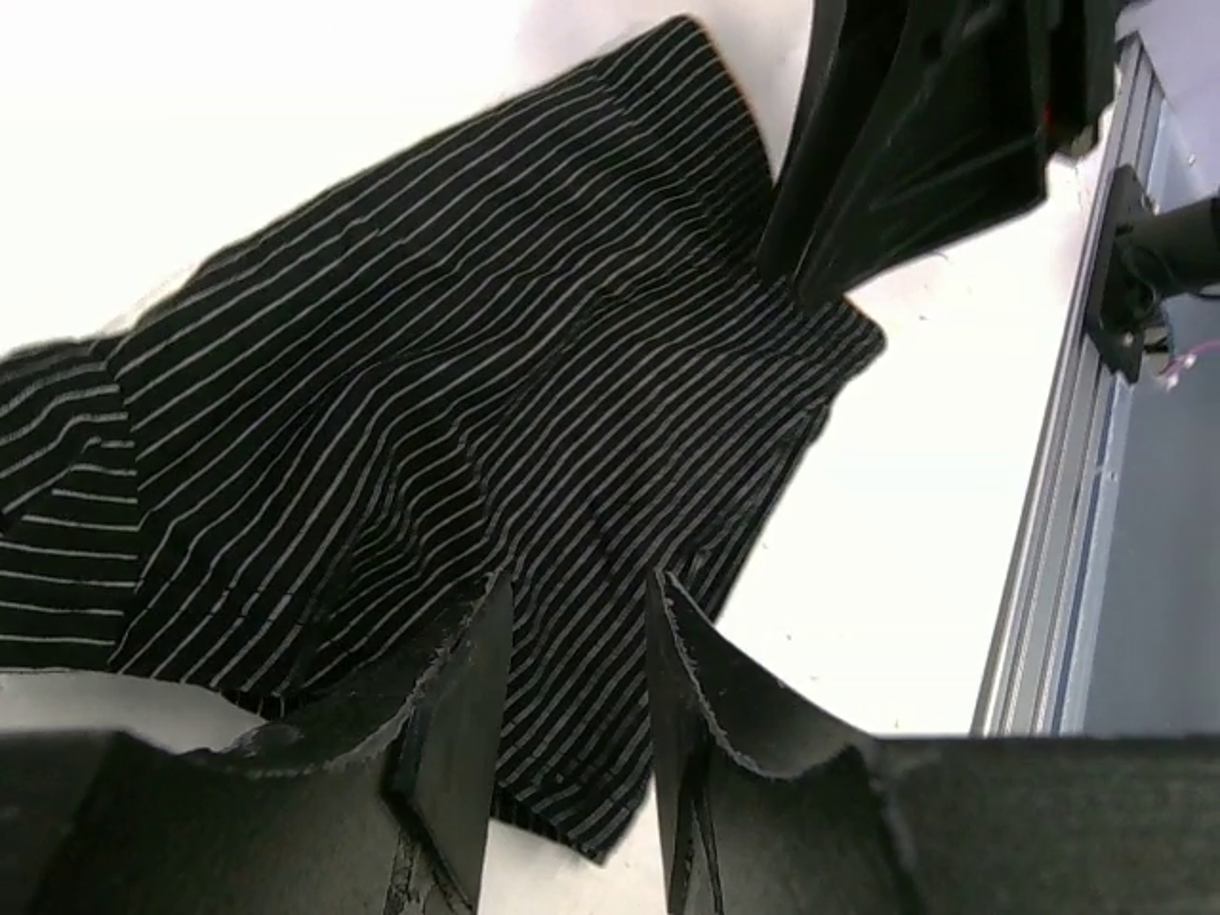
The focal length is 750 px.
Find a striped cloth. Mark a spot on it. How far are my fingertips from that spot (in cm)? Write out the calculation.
Where the fingertips would meet: pixel (581, 586), depth ≈ 14.8 cm
Striped cloth: pixel (509, 351), depth ≈ 20.9 cm
Forward = object depth − fingertip depth = 20.9 − 14.8 = 6.1 cm
Right of the fingertips ≈ -2.4 cm
Down from the fingertips ≈ -5.6 cm
Straight-line distance = √(forward² + right² + down²) = √(6.1² + (-2.4)² + (-5.6)²) = 8.6 cm
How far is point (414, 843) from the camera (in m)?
0.067
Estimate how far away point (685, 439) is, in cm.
24.9
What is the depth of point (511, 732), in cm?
19.4
